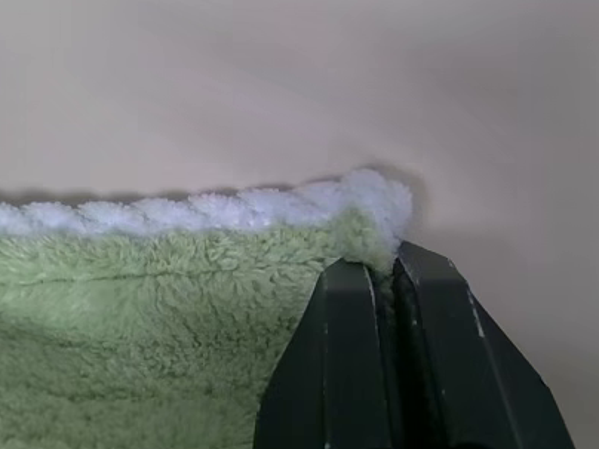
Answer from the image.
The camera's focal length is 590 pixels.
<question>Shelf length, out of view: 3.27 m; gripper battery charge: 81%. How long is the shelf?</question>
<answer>3.27 m</answer>
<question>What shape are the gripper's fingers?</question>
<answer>They are angular and wedge-like, narrowing towards their tips.</answer>
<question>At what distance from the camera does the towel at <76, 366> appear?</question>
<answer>9.4 cm</answer>
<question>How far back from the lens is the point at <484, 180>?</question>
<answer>10.0 cm</answer>
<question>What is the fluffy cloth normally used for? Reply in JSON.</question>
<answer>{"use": "drying or wiping things"}</answer>
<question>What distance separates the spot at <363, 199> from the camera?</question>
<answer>9.4 cm</answer>
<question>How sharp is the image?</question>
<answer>The image is somewhat soft and slightly blurry.</answer>
